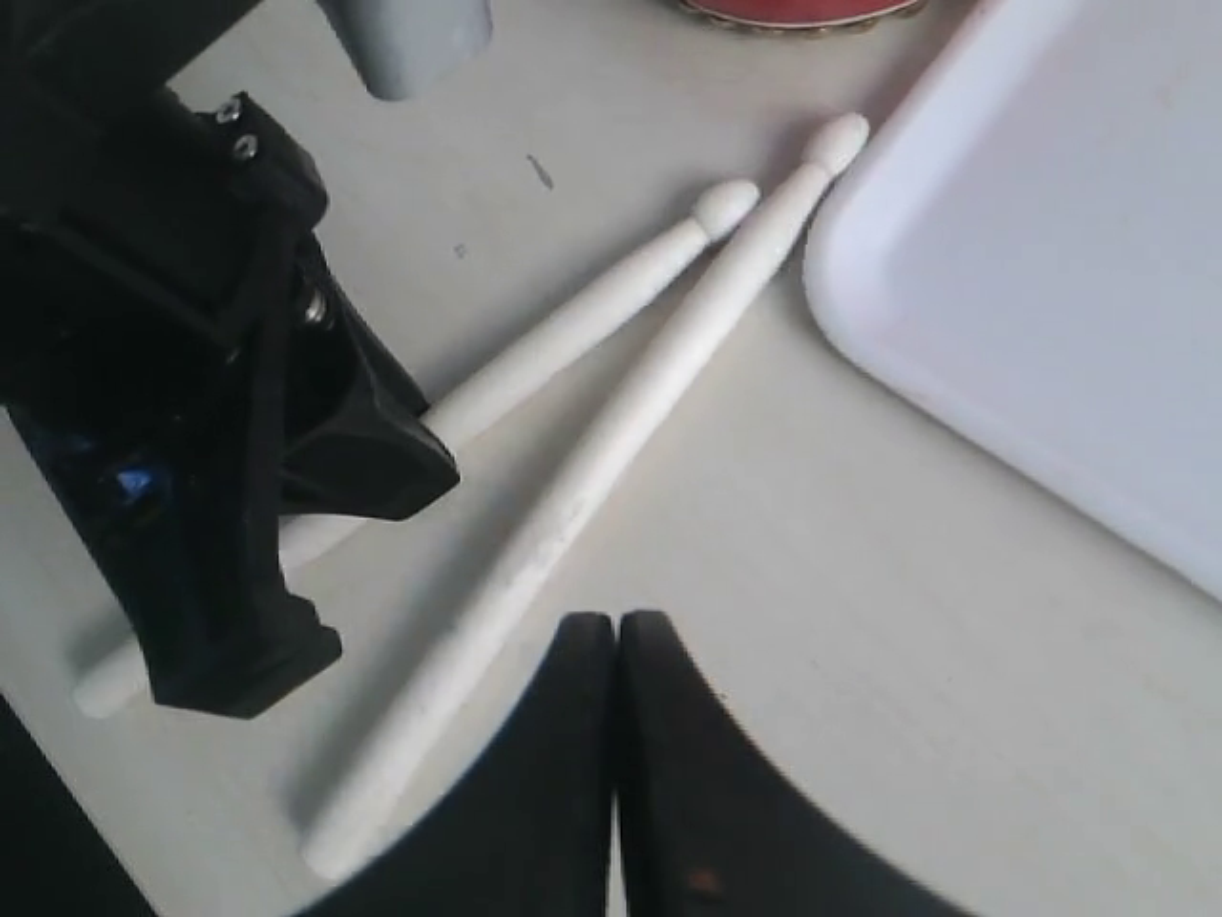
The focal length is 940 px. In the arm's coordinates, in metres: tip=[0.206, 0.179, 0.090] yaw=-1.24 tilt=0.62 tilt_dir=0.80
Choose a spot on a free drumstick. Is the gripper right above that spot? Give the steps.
Free drumstick: at (592, 480)
Going straight down, the gripper lands at: (750, 644)
Offset right in the image ≈ -0.040 m
Offset up in the image ≈ 0.041 m
Image right, in the arm's axes = (cos(yaw), sin(yaw)) = (cos(-1.24), sin(-1.24)) = (0.325, -0.946)
Image up, in the arm's axes = (-sin(yaw), cos(yaw)) = (0.946, 0.325)
Move = offset right × image right + offset up × image up = -0.040 × (0.325, -0.946) + 0.041 × (0.946, 0.325) = (0.026, 0.051) m
New position = tip + move = (0.206, 0.179) + (0.026, 0.051) = (0.232, 0.230) m
Length of the move = √(0.026² + 0.051²) = 0.057 m
Lined up (within 0.02 m)? 0.057 ≥ 0.02, so no
